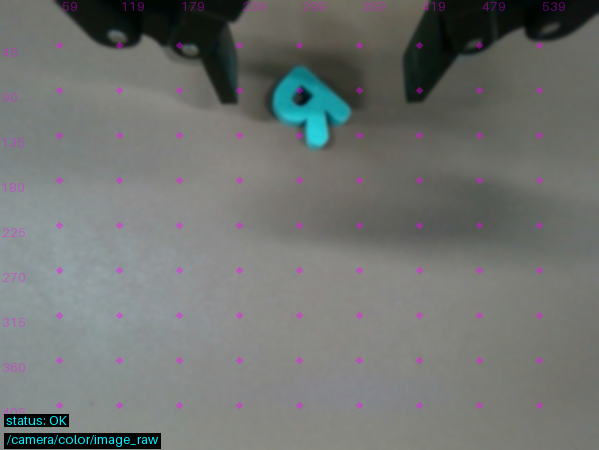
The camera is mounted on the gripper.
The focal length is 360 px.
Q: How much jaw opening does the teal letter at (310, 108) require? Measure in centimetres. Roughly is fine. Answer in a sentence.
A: The breadth of the teal letter at (310, 108) is about 3 centimetres.
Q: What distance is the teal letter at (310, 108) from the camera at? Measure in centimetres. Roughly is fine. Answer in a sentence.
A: The teal letter at (310, 108) lies at roughly 17 centimetres from the camera.
